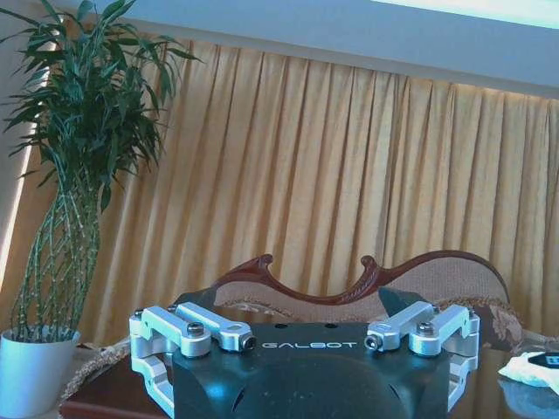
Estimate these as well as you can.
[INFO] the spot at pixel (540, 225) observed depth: 2460mm
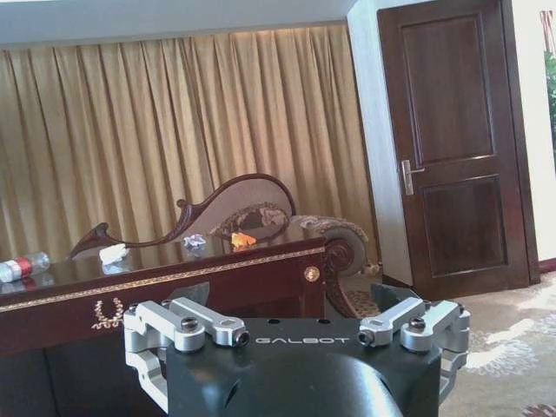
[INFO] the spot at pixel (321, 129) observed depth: 3136mm
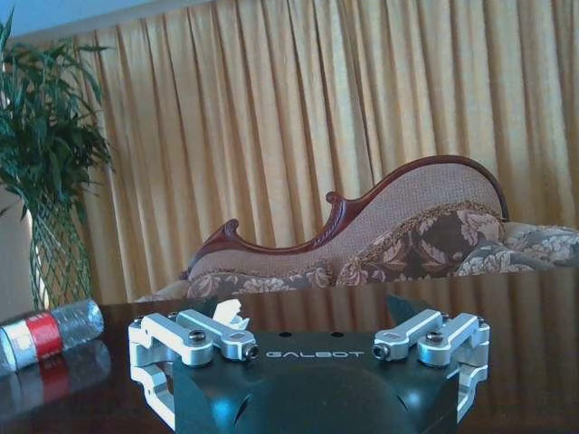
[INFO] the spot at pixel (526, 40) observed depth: 2086mm
